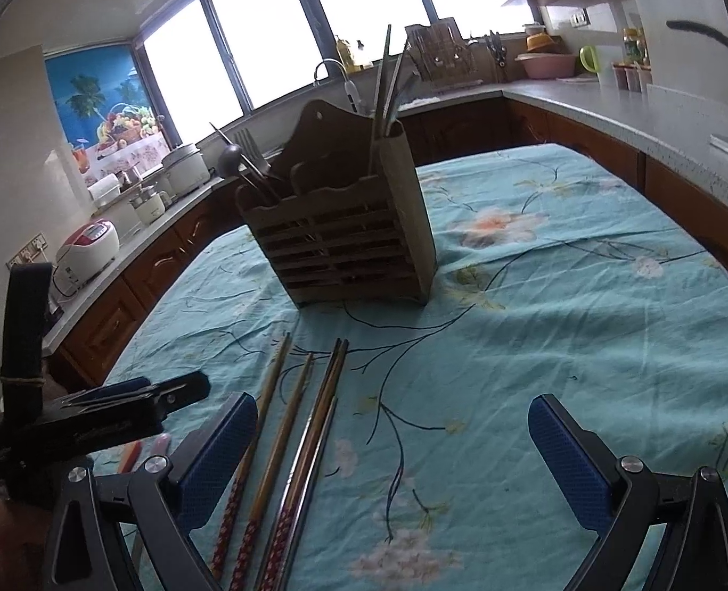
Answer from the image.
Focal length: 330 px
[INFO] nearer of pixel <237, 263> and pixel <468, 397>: pixel <468, 397>
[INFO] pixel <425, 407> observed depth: 19 centimeters
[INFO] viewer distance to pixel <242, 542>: 15 centimeters
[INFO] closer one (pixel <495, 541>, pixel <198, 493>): pixel <198, 493>
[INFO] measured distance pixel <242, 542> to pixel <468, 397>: 17 centimeters
